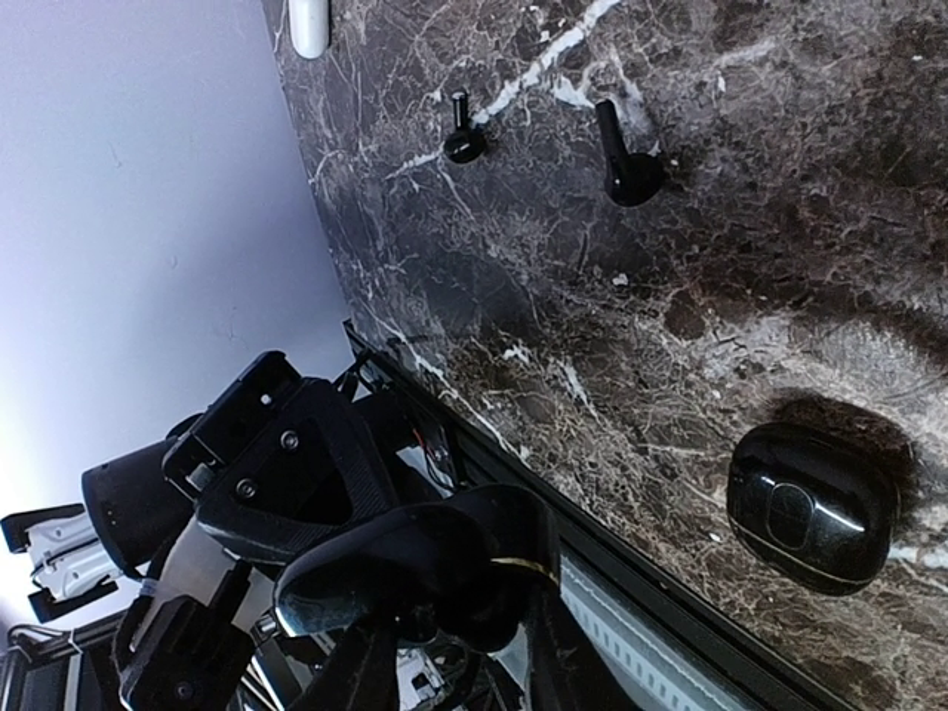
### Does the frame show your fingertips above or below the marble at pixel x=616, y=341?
Below.

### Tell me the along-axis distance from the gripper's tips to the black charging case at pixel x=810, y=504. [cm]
1.3 cm.

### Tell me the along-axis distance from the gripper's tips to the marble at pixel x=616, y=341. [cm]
10.8 cm.

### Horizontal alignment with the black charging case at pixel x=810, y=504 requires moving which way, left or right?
Right.

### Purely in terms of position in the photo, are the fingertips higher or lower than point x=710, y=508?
Lower.

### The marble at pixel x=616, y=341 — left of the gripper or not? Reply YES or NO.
NO.

